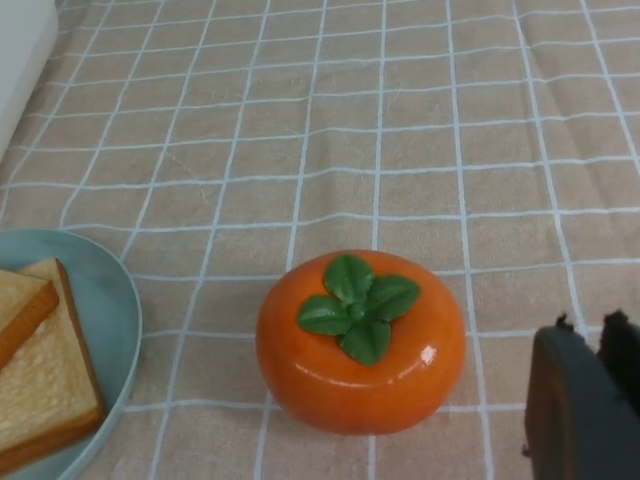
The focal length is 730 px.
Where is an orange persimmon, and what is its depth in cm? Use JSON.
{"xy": [361, 337], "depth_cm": 29.4}
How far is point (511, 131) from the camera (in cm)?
44.7
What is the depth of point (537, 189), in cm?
41.0
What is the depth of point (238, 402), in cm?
34.1
